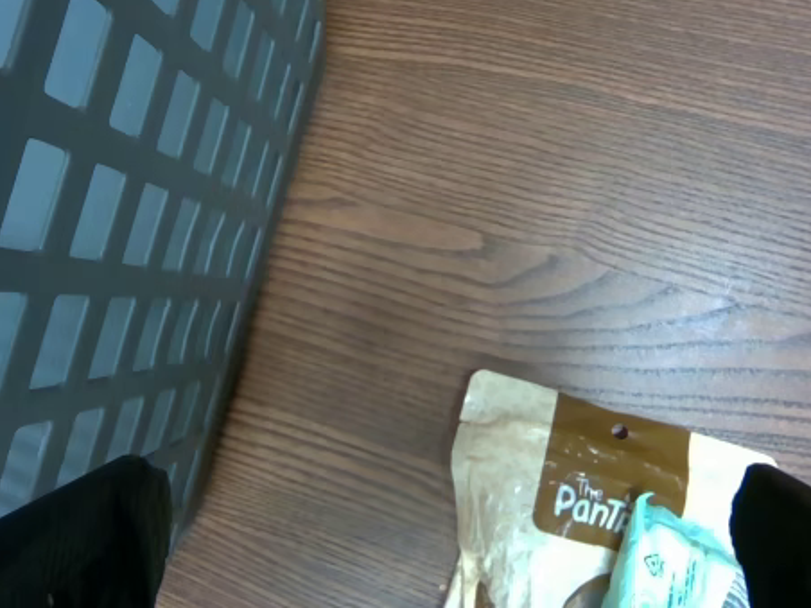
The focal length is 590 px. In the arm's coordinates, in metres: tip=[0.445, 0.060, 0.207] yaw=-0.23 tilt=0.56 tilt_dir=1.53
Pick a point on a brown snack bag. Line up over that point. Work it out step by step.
Brown snack bag: pixel (558, 458)
Where the gripper would land: (486, 392)
Error right in the picture ≈ 0.034 m
Error up in the picture ≈ -0.029 m
Picture right, in the arm's axes = (cos(yaw), sin(yaw)) = (cos(-0.23), sin(-0.23)) = (0.974, -0.228)
Picture up, in the arm's axes = (-sin(yaw), cos(yaw)) = (0.228, 0.974)
Move = error right × picture right + error up × picture up = 0.034 × (0.974, -0.228) + (-0.029) × (0.228, 0.974) = (0.027, -0.036) m
Goal = tip + move = (0.445, 0.060) + (0.027, -0.036) = (0.472, 0.024) m
Distance to move = √(0.027² + (-0.036)²) = 0.045 m
Lined up before moving (within 0.02 m)? 0.045 ≥ 0.02, so no
